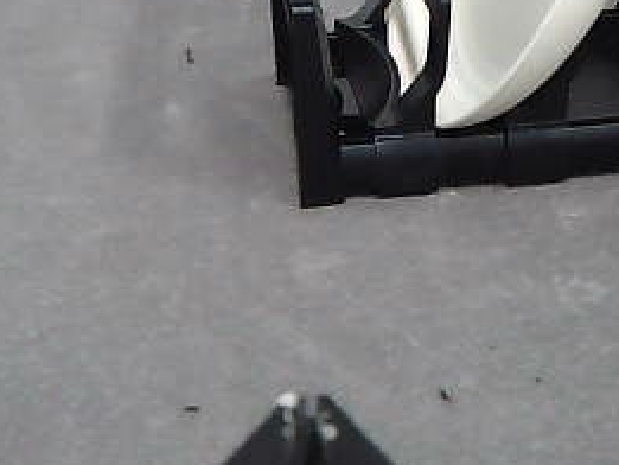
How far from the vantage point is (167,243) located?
380 millimetres

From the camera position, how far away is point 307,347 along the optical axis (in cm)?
33.0

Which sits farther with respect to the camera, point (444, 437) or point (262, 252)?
point (262, 252)

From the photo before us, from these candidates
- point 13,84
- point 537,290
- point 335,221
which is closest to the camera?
point 537,290

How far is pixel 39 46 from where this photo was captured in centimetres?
53.0

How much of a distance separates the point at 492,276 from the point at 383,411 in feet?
0.24

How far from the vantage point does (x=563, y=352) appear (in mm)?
325

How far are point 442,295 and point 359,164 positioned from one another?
6.7 cm

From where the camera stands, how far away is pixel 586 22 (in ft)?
1.10

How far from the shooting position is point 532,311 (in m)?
0.34

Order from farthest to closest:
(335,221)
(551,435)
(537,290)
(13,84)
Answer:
(13,84), (335,221), (537,290), (551,435)

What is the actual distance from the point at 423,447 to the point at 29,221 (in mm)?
178

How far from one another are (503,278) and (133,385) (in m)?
0.12

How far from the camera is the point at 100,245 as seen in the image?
379mm

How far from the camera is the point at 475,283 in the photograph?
1.164ft

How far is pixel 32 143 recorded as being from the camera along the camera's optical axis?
444 millimetres

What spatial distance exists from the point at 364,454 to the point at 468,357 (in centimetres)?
21.7

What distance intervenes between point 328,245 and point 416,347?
0.202 feet

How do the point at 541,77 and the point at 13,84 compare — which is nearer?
the point at 541,77

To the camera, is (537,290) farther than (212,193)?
No

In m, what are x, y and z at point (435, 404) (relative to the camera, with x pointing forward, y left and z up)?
(0.308, -0.036, -0.049)

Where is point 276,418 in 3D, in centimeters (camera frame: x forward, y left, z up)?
(12.3, 0.4, -2.1)

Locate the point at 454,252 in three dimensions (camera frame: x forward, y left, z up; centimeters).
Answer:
(37.0, -5.0, -0.7)
